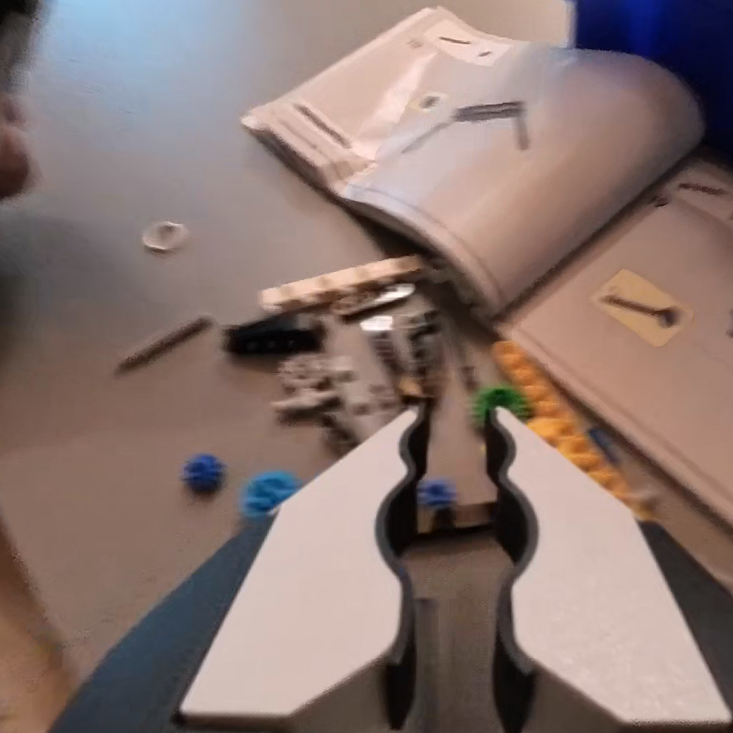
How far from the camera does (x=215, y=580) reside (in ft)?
0.269

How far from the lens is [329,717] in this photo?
6.1cm

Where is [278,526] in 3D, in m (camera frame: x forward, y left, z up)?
(0.092, 0.015, -0.027)

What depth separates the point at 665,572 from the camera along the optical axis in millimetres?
73

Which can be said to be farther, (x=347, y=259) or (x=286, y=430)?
(x=347, y=259)

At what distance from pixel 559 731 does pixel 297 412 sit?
16.7 cm

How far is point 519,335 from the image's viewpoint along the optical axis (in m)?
0.211

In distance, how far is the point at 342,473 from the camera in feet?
0.348

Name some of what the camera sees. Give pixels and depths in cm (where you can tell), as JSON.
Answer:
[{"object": "white ring", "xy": [163, 235]}, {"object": "small blue gear", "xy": [436, 491]}, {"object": "thin grey axle", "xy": [163, 344], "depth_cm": 24.7}, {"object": "green gear", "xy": [495, 399]}]

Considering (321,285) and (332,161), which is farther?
(332,161)

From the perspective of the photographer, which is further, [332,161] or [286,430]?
[332,161]

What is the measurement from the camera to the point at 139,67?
36.3cm

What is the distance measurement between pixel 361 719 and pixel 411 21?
0.359 metres

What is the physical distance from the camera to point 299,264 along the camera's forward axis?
260 millimetres

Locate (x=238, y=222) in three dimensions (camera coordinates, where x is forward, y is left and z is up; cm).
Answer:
(28.2, 5.6, 6.3)

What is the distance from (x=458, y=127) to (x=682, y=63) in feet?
0.323

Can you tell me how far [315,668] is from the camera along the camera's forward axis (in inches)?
2.57
